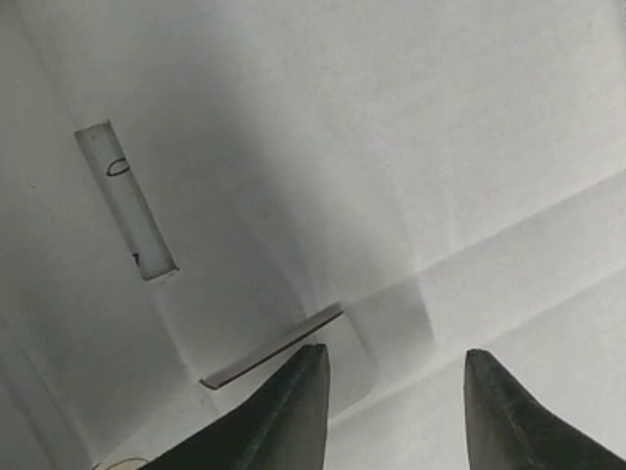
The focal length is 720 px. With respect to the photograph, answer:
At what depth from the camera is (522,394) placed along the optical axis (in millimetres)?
112

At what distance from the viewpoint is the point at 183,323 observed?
14.6 cm

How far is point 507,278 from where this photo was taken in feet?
0.558

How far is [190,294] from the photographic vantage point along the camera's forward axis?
0.145 metres

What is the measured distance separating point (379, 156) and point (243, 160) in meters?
0.029

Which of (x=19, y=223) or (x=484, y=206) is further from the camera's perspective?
(x=484, y=206)

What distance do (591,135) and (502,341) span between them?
0.055 meters

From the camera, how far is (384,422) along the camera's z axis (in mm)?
168

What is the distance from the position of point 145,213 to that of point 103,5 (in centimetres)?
3.7

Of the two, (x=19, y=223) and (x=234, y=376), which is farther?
(x=234, y=376)

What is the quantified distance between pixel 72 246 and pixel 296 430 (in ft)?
0.185

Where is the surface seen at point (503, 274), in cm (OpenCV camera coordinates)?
(4.7, 1.0, 17.0)

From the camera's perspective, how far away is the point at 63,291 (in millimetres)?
137

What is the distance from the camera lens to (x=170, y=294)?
144 millimetres

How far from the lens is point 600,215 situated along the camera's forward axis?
0.175m

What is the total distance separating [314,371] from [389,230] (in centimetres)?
3.9

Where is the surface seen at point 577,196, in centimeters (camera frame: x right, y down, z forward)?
(6.6, -1.0, 17.1)

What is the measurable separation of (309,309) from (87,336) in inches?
1.74

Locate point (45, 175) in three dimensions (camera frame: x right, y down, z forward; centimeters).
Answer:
(-4.6, -1.0, 13.2)

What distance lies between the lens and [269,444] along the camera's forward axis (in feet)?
0.308

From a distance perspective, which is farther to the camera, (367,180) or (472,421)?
(367,180)
